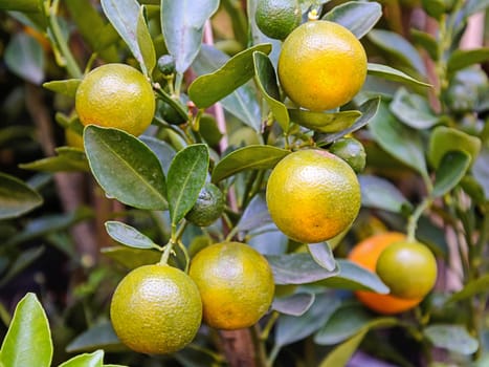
1. Distance of the citrus fruit at pixel (312, 195) from camera < 84 cm?
yep
2. How far into the scene is the green leaf at pixel (126, 168), counting from the camera? Report lengths in centimetres. Leave out the unit.
43.5
3. Is the spot at pixel (158, 293) less than 51 cm out from the lens?
yep
4. Along the viewing direction, how far away is the spot at pixel (395, 274)? Report lengths in centimetres. Leave out the unit.
53.4
5. what is distance of the spot at pixel (171, 24) to the camera
Report lengths in centimetres. Leave out the unit.
47.3
6. Could you estimate how far the spot at pixel (235, 274) is from the camera? Report lengths in centimetres. Leave out the unit.
43.2
